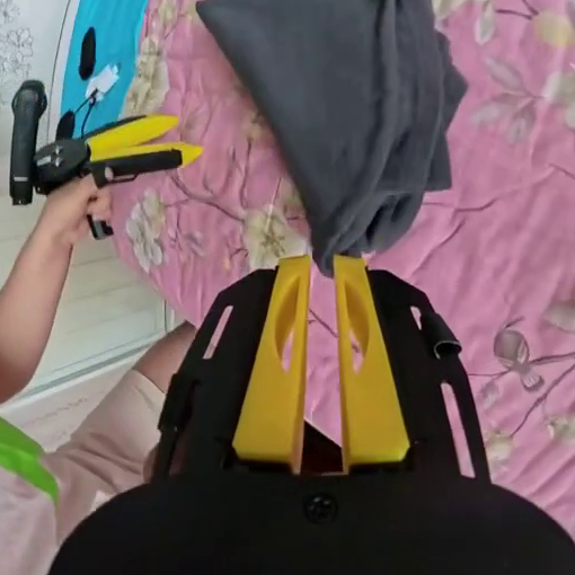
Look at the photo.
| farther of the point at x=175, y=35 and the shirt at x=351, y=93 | The point at x=175, y=35 |
